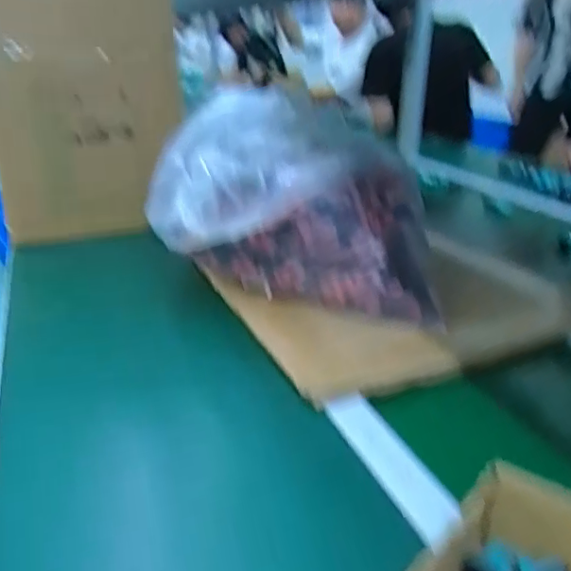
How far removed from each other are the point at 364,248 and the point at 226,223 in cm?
17.2

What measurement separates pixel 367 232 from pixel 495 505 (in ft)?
1.23

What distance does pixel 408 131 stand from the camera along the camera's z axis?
163.8 cm

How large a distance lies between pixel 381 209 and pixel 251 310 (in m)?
0.22

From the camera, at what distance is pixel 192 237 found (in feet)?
2.24

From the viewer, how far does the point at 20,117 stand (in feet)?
3.31

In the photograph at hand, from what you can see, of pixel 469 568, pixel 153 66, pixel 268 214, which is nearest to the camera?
pixel 469 568

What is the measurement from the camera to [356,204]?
68.2 centimetres

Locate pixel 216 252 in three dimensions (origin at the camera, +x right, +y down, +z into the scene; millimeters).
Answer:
(-91, -43, 720)

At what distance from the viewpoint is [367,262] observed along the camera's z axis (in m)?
0.67

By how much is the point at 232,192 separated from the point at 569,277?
0.67 metres

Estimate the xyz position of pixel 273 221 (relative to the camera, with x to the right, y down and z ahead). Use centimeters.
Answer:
(-1.5, -7.9, 68.4)

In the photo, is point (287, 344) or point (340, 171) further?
point (287, 344)

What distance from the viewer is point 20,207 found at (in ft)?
4.14

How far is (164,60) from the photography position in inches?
37.19

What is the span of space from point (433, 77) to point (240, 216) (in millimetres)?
1403

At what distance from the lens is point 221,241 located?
697 mm

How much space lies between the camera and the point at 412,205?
2.476ft

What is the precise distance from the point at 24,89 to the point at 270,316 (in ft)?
1.95

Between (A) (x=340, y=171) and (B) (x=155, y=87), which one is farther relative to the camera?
(B) (x=155, y=87)

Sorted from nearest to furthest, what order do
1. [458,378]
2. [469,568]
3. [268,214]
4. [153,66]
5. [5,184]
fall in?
1. [469,568]
2. [458,378]
3. [268,214]
4. [153,66]
5. [5,184]

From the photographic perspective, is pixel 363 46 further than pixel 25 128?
Yes

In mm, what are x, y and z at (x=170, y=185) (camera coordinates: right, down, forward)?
(-135, -117, 645)
